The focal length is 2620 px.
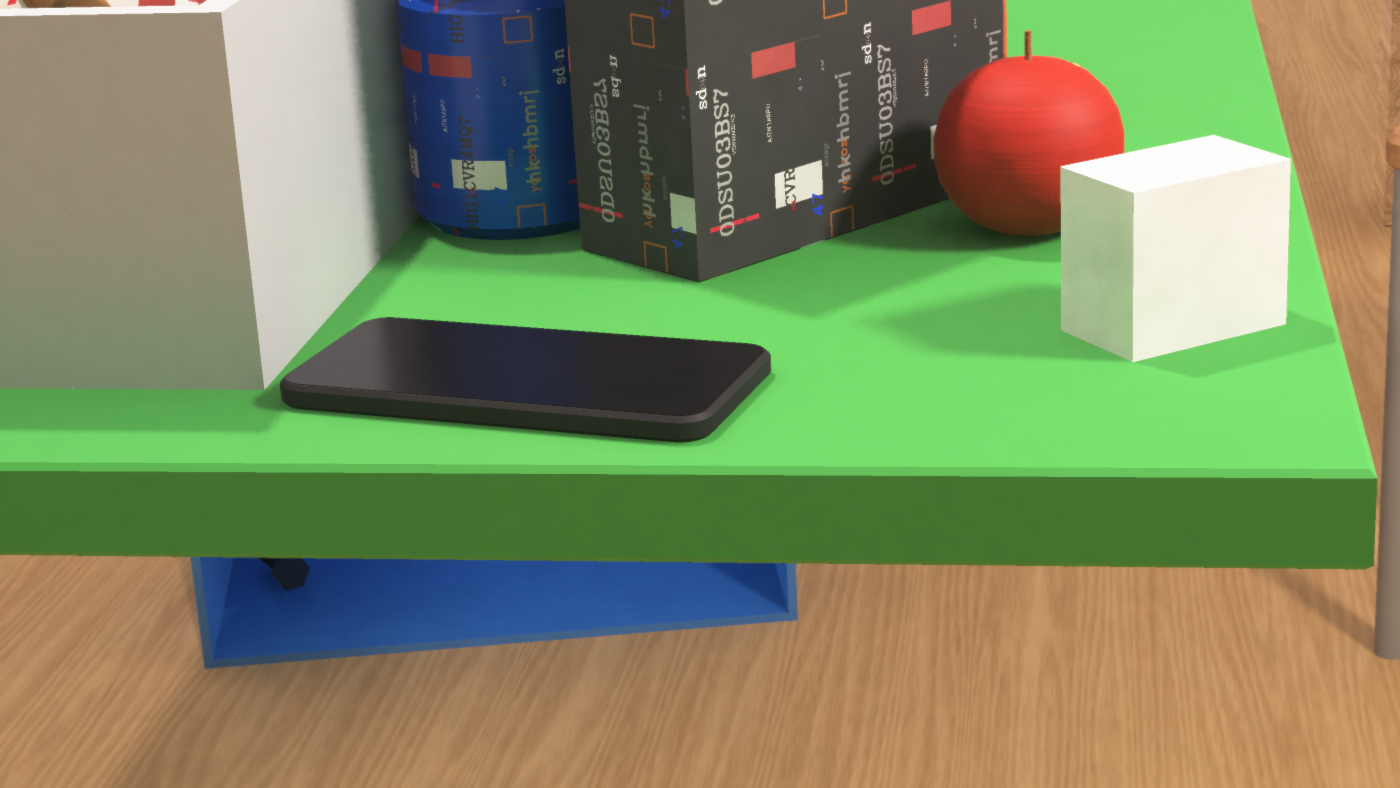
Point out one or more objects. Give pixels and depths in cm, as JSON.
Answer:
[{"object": "phone", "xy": [530, 378], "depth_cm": 79.6}]

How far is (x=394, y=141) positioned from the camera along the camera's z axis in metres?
0.966

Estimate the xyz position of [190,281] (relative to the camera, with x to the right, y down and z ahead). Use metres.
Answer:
(-0.158, -0.035, 0.814)

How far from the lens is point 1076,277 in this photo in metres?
0.824

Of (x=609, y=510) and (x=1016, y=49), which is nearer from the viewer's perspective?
(x=609, y=510)

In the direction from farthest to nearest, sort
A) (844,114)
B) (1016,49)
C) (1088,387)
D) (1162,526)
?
(1016,49) > (844,114) > (1088,387) > (1162,526)

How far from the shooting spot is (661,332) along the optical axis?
0.856 metres

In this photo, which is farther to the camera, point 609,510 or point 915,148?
point 915,148

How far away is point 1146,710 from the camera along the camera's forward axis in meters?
2.187

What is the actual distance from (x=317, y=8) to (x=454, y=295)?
4.25 inches

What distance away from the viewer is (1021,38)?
4.039ft

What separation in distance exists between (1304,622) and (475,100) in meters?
1.550

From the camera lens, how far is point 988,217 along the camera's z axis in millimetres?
919

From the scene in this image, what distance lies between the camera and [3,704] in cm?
230.6

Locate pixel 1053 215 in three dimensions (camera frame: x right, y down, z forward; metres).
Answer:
(0.123, -0.062, 0.912)

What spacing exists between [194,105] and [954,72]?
30.5 centimetres

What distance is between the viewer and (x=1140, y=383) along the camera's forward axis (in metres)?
0.789

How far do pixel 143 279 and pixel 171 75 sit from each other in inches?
2.63
